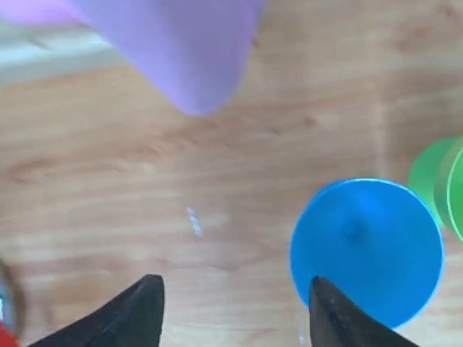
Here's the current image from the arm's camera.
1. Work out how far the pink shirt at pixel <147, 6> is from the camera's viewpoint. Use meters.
Roughly 0.17 m
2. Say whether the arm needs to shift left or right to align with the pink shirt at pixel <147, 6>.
Left
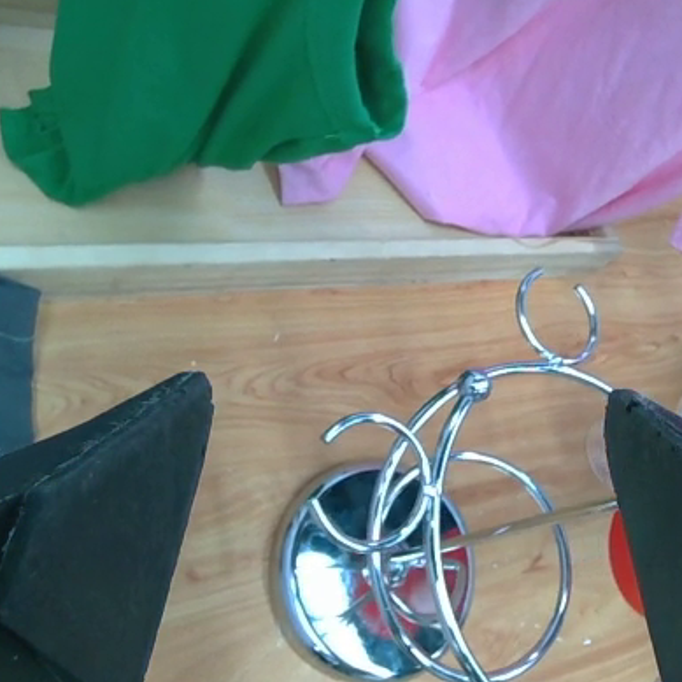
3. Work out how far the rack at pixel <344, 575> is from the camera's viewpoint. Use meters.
Roughly 0.45 m
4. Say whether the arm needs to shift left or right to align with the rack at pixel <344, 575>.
Left
